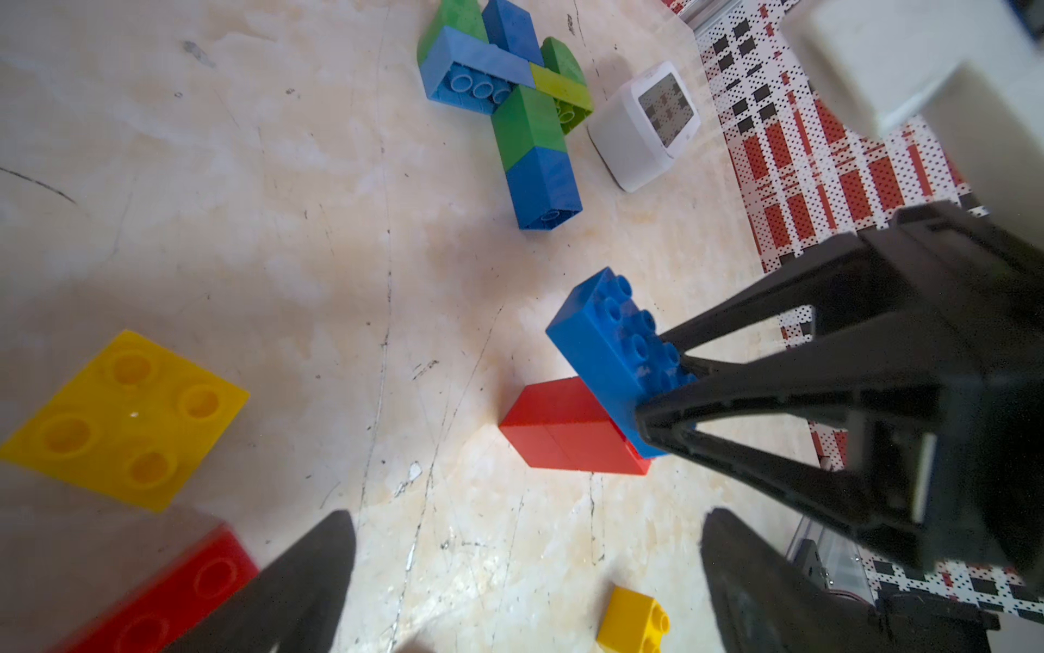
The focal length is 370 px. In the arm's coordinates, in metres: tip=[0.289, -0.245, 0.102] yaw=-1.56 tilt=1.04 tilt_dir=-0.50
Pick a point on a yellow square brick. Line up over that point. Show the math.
Yellow square brick: pixel (125, 431)
Going straight down, the gripper lands at: (396, 510)
Offset right in the image ~ -0.086 m
Offset up in the image ~ 0.022 m
Image right, in the arm's axes = (cos(yaw), sin(yaw)) = (cos(-1.56), sin(-1.56)) = (0.011, -1.000)
Image up, in the arm's axes = (-sin(yaw), cos(yaw)) = (1.000, 0.011)
Move = offset right * image right + offset up * image up = -0.086 * (0.011, -1.000) + 0.022 * (1.000, 0.011) = (0.021, 0.086) m
Goal = tip + move = (0.289, -0.245) + (0.021, 0.086) = (0.310, -0.159) m
Distance to move = sqrt(0.021**2 + 0.086**2) = 0.089 m
Lined up already (within 0.02 m)? 0.089 >= 0.02, so no
